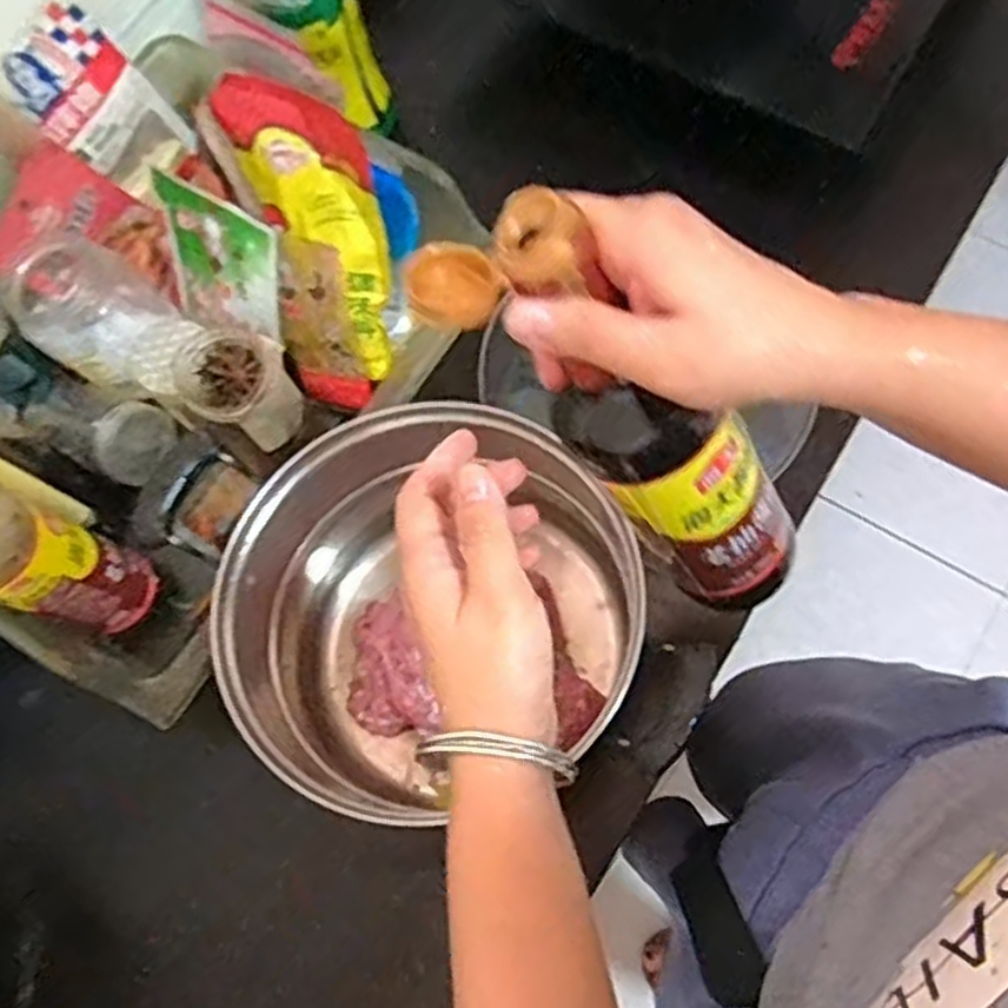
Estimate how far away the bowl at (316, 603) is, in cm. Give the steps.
Edges: (209, 614), (648, 614)
True size ~ 28.6 cm
Size in the image = 648 - 209 = 439 px
Focal length ~ 890 px
Depth = focal length * true size / size in the image = 890 * 28.6 / 439 = 58.0 cm
